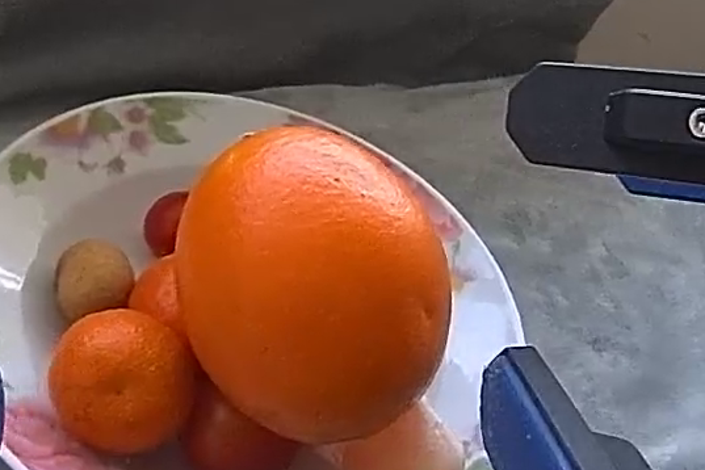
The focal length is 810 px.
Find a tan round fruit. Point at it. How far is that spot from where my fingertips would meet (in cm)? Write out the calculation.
Where the fingertips would meet: at (241, 357), depth ≈ 13.1 cm
Tan round fruit: at (92, 277), depth ≈ 22.9 cm
Forward = object depth − fingertip depth = 22.9 − 13.1 = 9.8 cm
Right of the fingertips ≈ -4.3 cm
Down from the fingertips ≈ 0.3 cm
Straight-line distance = √(forward² + right² + down²) = √(9.8² + (-4.3)² + 0.3²) = 10.7 cm
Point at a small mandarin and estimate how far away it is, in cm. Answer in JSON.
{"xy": [120, 378], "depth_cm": 18.5}
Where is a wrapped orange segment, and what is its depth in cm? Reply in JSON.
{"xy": [397, 458], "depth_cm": 18.6}
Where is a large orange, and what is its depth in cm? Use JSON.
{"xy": [311, 282], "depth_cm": 16.6}
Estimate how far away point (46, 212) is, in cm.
25.0
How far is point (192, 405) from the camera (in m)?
0.20
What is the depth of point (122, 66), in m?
0.34
